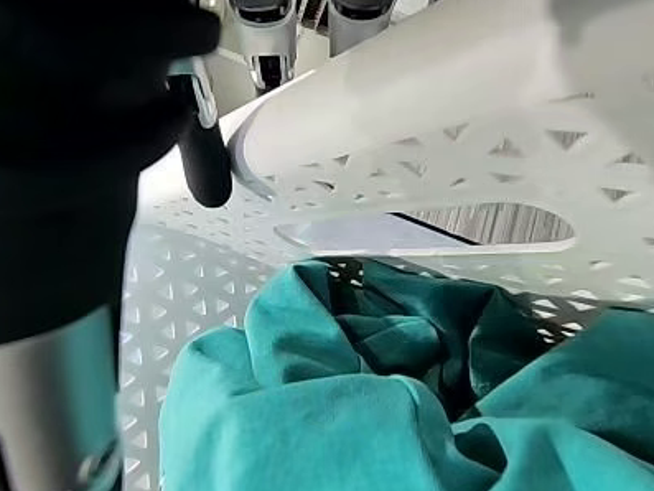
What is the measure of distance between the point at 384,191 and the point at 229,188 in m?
0.047

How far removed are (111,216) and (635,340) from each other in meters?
0.122

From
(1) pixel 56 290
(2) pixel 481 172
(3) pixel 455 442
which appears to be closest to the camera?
(1) pixel 56 290

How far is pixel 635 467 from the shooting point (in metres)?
0.104

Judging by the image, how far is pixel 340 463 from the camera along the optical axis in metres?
0.121

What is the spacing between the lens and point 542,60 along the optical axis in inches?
2.55

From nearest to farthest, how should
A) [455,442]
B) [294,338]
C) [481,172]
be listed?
1. [481,172]
2. [455,442]
3. [294,338]

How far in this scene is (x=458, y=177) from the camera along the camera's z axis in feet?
0.319

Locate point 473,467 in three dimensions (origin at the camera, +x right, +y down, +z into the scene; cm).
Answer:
(3.2, 4.9, 11.6)

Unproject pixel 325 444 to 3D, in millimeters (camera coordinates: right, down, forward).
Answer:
(0, 47, 123)

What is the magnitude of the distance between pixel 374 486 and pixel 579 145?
0.274ft

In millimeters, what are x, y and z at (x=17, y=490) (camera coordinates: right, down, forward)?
(-43, 34, 72)

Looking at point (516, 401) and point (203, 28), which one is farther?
point (516, 401)

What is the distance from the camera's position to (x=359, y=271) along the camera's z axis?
18.6 cm

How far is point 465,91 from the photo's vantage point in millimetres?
74

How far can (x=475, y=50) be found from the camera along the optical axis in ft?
0.233

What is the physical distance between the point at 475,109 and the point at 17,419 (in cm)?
7.5

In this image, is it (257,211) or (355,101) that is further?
(257,211)

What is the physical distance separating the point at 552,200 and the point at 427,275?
8.3cm

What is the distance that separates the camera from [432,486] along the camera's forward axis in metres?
0.113

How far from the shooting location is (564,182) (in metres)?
0.086

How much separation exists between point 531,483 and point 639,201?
0.061 meters

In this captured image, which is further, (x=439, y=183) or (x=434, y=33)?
(x=439, y=183)
